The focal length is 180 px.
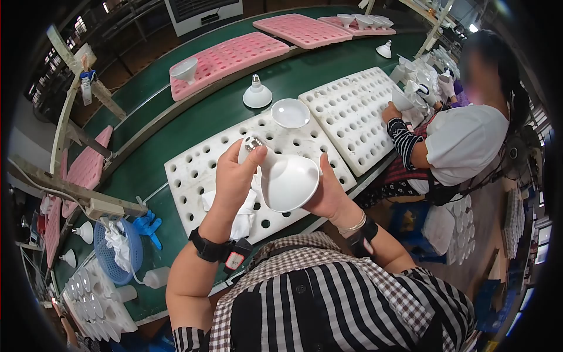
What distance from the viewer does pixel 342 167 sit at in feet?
1.831

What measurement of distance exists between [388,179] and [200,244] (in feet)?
2.365

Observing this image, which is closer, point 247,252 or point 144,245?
point 247,252

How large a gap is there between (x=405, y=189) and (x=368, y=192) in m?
0.308

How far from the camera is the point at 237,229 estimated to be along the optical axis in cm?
45.9

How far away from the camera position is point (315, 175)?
0.300 metres

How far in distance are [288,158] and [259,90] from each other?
437mm

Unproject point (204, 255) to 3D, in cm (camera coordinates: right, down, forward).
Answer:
(-12.4, 12.7, 24.9)

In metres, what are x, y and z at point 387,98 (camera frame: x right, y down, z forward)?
(0.486, -0.353, 0.668)

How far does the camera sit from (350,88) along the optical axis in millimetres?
669

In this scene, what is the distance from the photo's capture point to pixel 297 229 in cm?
53.3

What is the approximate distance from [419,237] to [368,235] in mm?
921

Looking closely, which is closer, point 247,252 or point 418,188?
point 247,252

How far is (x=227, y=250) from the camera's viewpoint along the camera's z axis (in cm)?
27.1

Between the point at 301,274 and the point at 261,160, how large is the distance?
0.170m

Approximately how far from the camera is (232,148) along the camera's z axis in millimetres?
267

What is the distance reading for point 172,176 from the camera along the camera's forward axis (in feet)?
1.728

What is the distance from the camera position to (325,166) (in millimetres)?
291

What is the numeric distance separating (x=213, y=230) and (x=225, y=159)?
0.360 feet

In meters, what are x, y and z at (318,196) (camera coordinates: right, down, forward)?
(0.068, 0.040, 0.327)

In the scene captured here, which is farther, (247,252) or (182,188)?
(182,188)
